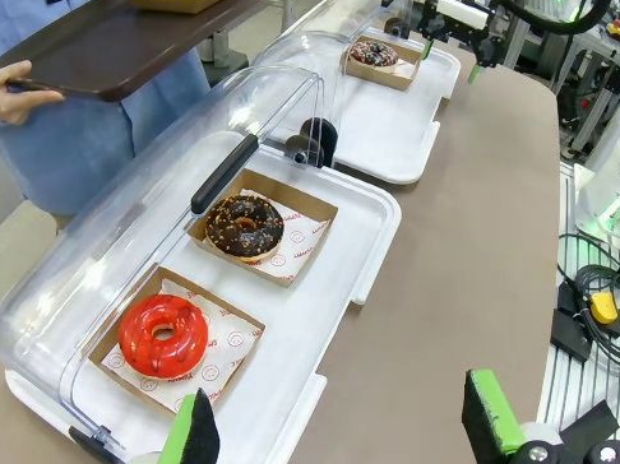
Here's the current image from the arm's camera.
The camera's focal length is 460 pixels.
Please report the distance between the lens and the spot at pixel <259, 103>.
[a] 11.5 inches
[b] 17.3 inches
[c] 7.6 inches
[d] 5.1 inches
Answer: [b] 17.3 inches
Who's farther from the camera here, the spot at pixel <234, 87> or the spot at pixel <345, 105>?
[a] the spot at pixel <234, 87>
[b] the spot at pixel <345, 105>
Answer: [b] the spot at pixel <345, 105>
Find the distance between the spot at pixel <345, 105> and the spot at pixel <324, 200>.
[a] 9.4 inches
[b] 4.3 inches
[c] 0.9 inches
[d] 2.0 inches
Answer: [a] 9.4 inches
